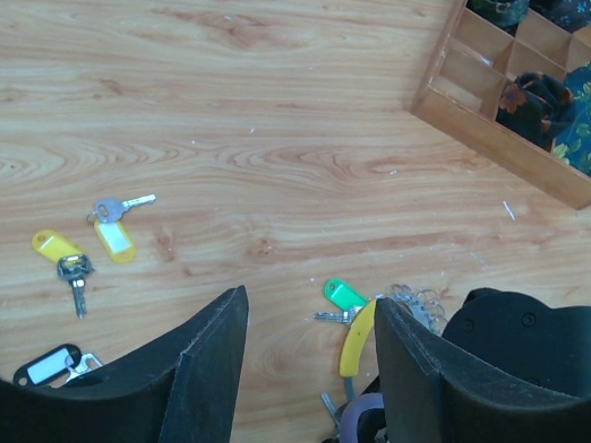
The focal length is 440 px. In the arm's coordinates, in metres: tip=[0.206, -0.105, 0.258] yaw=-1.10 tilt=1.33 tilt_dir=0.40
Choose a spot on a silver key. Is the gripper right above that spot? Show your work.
Silver key: at (108, 209)
Going straight down, the gripper lands at: (224, 395)
Gap right in the image ≈ -0.121 m
Gap up in the image ≈ 0.150 m
Image right, in the arm's axes = (cos(yaw), sin(yaw)) = (cos(-1.10), sin(-1.10)) = (0.454, -0.891)
Image up, in the arm's axes = (-sin(yaw), cos(yaw)) = (0.891, 0.454)
Move = gap right · image right + gap up · image up = -0.121 · (0.454, -0.891) + 0.150 · (0.891, 0.454) = (0.079, 0.176) m
Goal = tip + move = (0.206, -0.105) + (0.079, 0.176) = (0.285, 0.071) m
Length of the move = √(0.079² + 0.176²) = 0.193 m
Lined up (within 0.02 m)? 0.193 ≥ 0.02, so no
